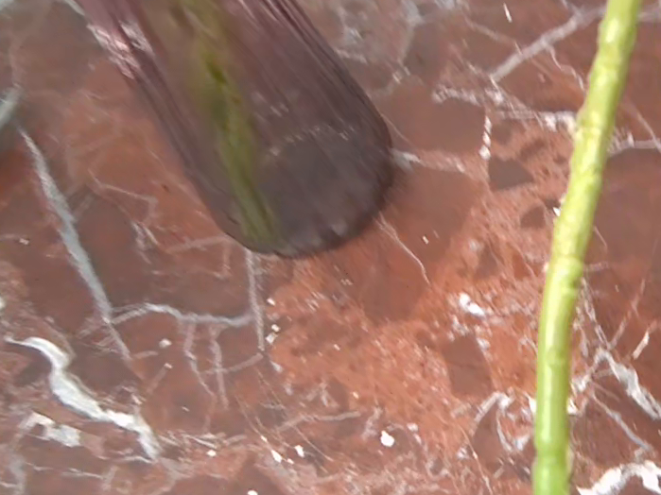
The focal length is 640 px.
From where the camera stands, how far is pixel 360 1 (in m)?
0.47

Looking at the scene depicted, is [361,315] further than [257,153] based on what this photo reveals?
Yes

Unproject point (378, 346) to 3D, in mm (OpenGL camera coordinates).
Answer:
(27, -47, -337)

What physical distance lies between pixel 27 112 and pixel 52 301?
0.16m

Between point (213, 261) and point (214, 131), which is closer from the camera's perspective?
point (214, 131)

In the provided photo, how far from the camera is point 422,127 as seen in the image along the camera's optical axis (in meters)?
0.40

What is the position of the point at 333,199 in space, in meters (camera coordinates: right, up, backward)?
(0.004, 0.024, -0.351)

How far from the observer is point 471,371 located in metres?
0.31

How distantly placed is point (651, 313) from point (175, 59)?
23.5 centimetres

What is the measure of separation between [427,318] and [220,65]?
14.7 cm

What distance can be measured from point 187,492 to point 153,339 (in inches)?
3.33

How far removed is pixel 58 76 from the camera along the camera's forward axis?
54.4cm

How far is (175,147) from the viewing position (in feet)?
1.09

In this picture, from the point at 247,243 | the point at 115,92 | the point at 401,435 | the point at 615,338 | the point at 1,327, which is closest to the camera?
the point at 615,338

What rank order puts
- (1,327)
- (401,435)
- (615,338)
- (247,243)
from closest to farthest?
(615,338)
(401,435)
(247,243)
(1,327)

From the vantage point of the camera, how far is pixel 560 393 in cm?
9.2

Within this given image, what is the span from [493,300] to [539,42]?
0.17 m

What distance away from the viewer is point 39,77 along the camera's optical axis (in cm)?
55.1

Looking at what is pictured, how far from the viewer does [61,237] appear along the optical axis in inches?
18.03

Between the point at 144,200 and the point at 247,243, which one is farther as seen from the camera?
the point at 144,200

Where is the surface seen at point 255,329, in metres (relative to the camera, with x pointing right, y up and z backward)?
(-0.034, -0.040, -0.371)

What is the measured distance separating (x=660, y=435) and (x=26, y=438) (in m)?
0.32

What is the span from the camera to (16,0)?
0.62 meters
